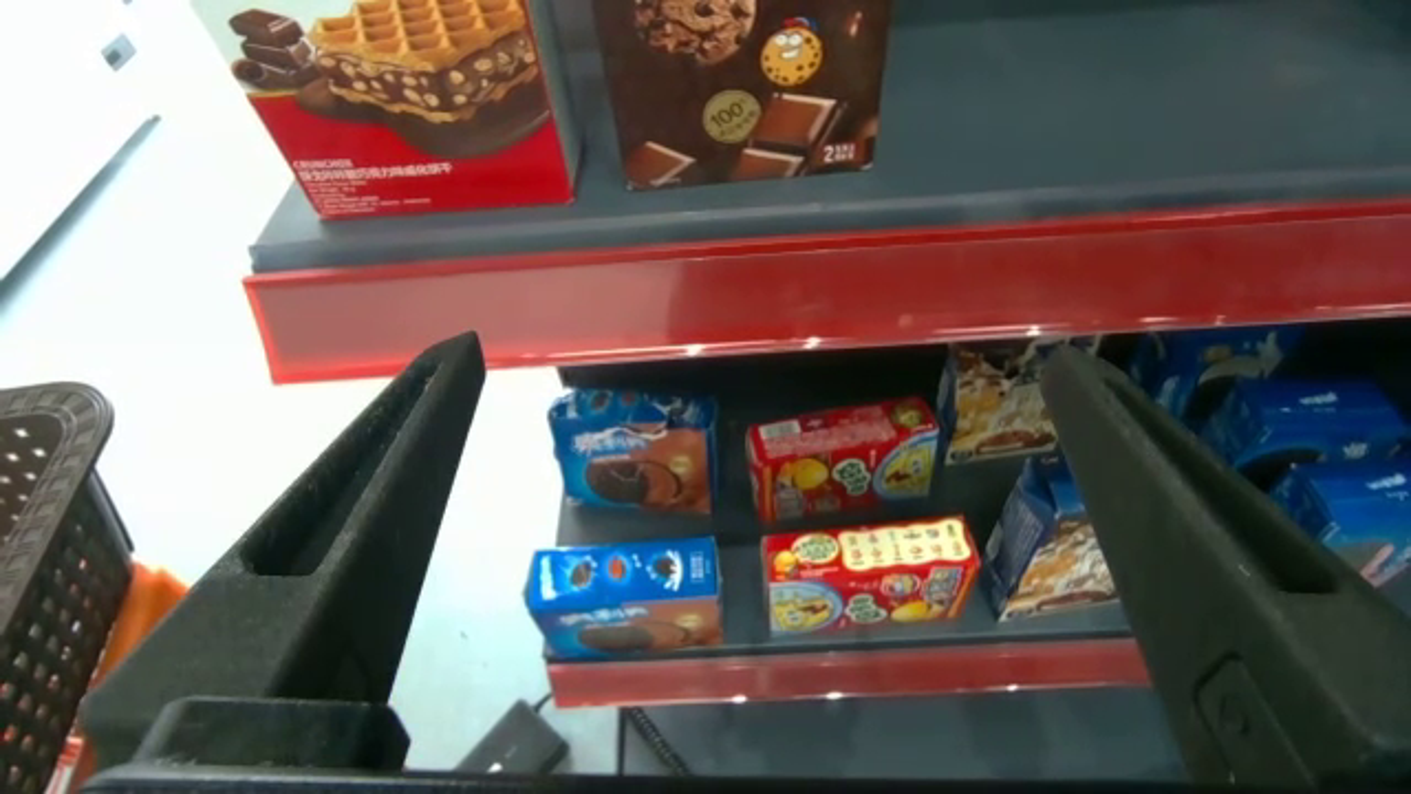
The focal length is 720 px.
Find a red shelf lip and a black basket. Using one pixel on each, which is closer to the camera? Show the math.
Red shelf lip: pixel (1237, 265), depth ≈ 23.6 cm
Black basket: pixel (67, 548), depth ≈ 27.1 cm
Depths: 23.6 < 27.1
Closer: red shelf lip
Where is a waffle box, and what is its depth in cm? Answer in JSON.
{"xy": [404, 89], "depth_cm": 22.0}
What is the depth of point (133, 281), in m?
1.850
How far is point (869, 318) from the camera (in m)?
0.247
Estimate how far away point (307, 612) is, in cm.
7.5
